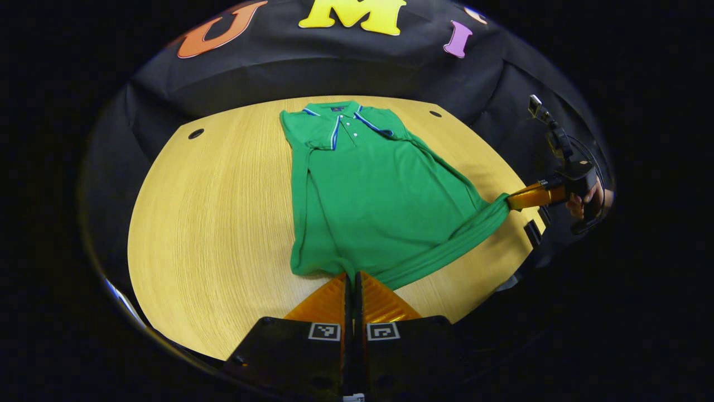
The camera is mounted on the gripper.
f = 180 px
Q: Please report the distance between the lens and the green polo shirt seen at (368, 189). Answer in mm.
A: 268 mm
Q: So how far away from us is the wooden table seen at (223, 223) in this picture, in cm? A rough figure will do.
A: 20 cm
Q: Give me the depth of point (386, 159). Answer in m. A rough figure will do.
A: 0.32 m
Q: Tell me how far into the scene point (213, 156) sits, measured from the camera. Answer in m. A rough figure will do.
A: 0.27 m
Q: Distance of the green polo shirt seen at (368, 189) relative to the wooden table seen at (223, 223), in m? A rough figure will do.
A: 0.22 m
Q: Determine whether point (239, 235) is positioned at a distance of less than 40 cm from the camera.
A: yes
